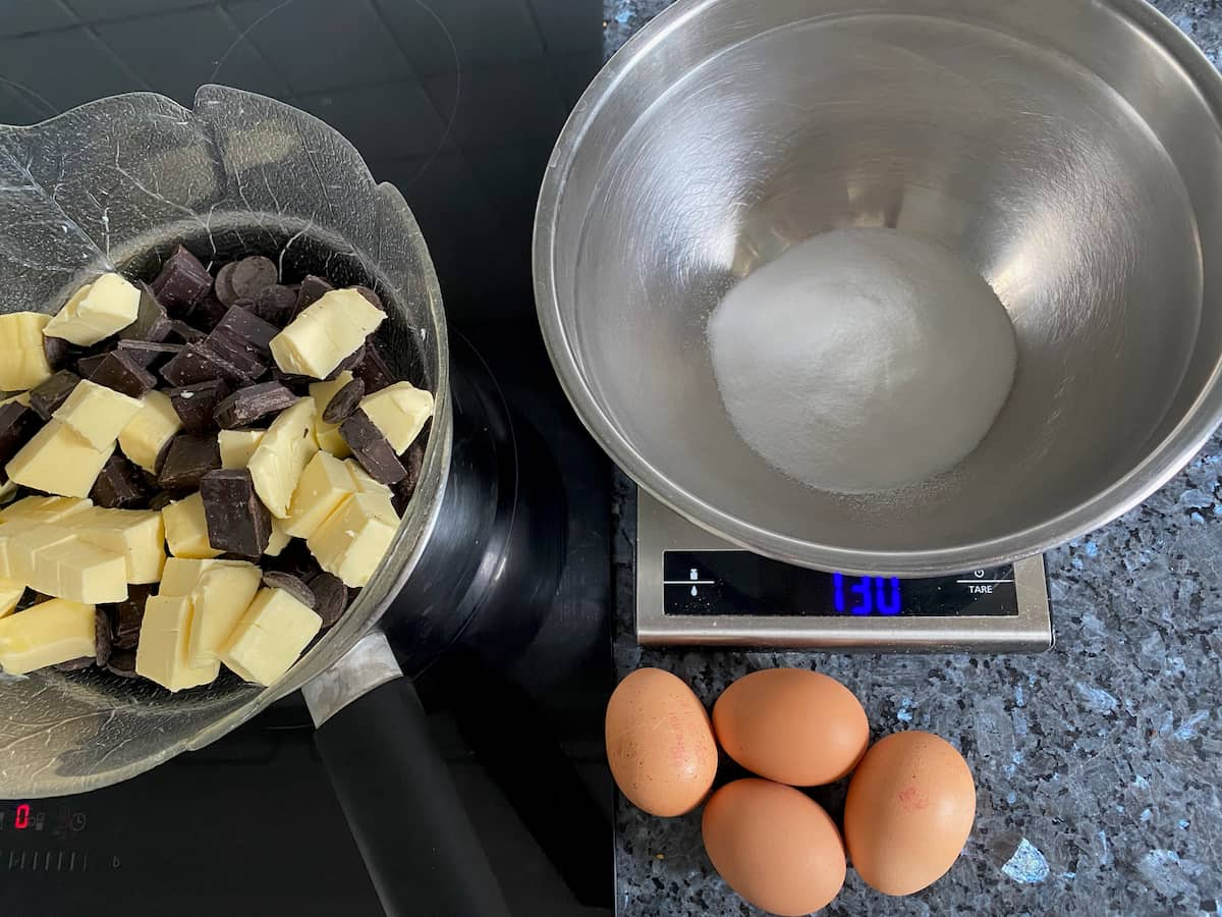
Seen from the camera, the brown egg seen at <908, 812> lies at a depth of 32.7cm.
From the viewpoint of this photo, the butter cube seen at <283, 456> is 33.1cm away.
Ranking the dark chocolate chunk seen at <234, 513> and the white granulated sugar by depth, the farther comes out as the white granulated sugar.
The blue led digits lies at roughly 37.0cm from the camera.
